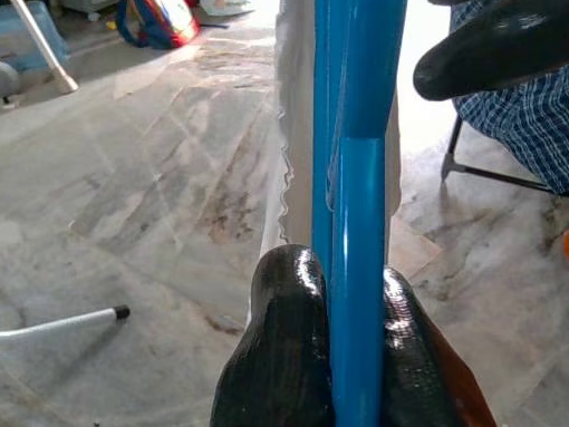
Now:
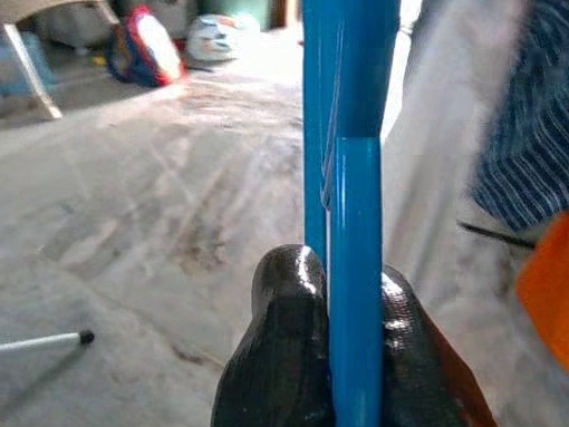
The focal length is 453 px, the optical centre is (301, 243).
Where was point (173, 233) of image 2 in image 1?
[199, 202]
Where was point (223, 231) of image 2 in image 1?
[249, 197]
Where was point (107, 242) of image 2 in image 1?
[135, 215]
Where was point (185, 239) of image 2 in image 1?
[212, 207]
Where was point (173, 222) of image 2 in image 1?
[199, 191]
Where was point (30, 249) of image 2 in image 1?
[61, 226]
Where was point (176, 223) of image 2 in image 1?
[202, 191]
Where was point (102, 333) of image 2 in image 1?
[137, 308]
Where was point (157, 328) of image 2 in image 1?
[191, 300]
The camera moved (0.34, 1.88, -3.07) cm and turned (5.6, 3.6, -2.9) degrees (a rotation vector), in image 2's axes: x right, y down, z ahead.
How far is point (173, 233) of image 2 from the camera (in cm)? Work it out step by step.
In image 1: (199, 202)
Lens distortion: small
Corrected for the turn = (199, 202) rotated by (-5.6, -3.6, 2.9) degrees = (170, 240)
Shift in y = 240 - 233 = 7 px, too small to triangulate
Estimated depth ≈ 114.9 cm
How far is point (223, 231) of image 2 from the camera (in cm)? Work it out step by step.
In image 1: (249, 197)
Lens distortion: small
Corrected for the turn = (249, 197) rotated by (-5.6, -3.6, 2.9) degrees = (222, 238)
Shift in y = 238 - 231 = 7 px, too small to triangulate
Estimated depth ≈ 116.9 cm
